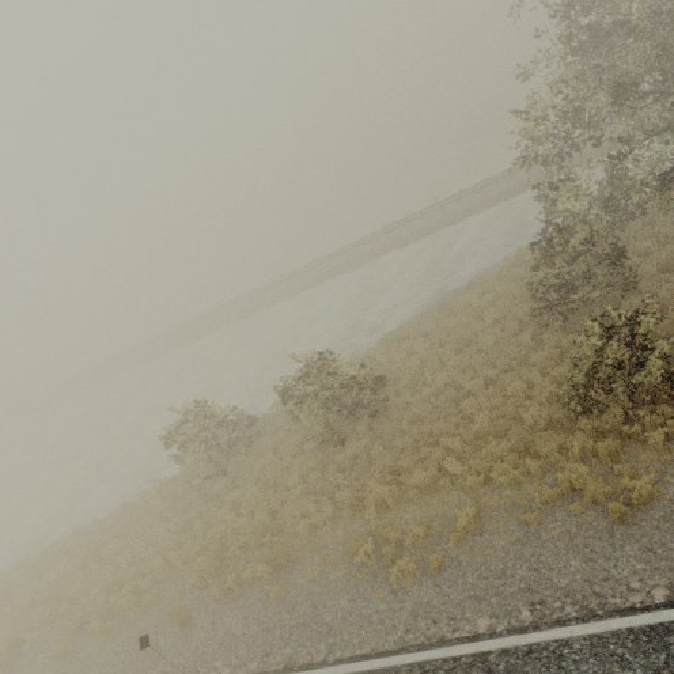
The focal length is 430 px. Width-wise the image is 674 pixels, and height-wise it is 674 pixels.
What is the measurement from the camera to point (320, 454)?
14.8m

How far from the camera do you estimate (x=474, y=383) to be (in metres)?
13.4

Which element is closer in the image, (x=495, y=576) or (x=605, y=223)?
(x=495, y=576)

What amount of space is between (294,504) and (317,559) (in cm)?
245

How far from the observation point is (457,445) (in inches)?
455

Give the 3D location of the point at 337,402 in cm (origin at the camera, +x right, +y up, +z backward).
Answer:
(6, -221, -1450)

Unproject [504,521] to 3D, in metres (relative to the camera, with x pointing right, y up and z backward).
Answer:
(3.69, -4.03, -9.21)

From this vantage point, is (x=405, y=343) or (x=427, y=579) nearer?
(x=427, y=579)

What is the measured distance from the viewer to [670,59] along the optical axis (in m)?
12.1

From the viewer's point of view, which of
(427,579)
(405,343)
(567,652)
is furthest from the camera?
(405,343)

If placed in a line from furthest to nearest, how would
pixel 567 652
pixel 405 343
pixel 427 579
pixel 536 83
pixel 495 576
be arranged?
pixel 536 83, pixel 405 343, pixel 427 579, pixel 495 576, pixel 567 652

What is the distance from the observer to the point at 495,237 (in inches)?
980

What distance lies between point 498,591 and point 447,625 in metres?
1.15

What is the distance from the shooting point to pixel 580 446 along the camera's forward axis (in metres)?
9.63

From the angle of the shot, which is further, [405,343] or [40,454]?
[40,454]

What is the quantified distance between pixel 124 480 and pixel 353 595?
16.9 m

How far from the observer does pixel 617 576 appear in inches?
284

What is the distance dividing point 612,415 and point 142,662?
43.0 ft

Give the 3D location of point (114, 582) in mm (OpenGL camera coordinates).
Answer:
(-7280, -8097, -14612)
